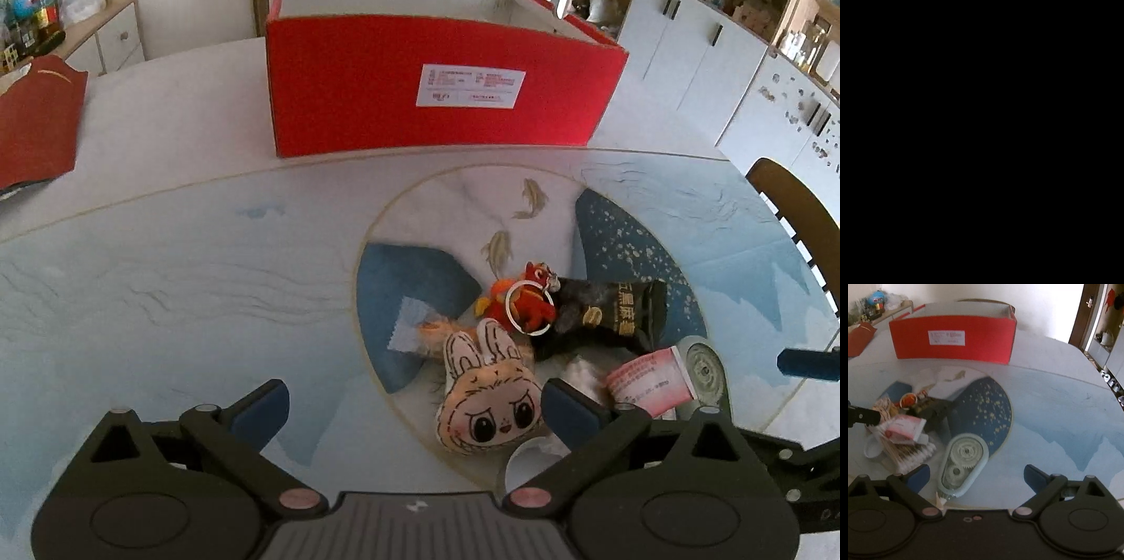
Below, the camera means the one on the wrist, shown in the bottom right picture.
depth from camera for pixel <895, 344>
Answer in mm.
299 mm
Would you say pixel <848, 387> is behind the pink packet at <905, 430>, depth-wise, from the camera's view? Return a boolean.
true
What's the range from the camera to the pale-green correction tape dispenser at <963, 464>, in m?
0.171 m
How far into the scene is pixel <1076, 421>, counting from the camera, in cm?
24.9 cm
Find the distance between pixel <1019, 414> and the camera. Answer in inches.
9.7 in
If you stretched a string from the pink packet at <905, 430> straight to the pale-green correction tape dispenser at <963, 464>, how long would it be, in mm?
74 mm
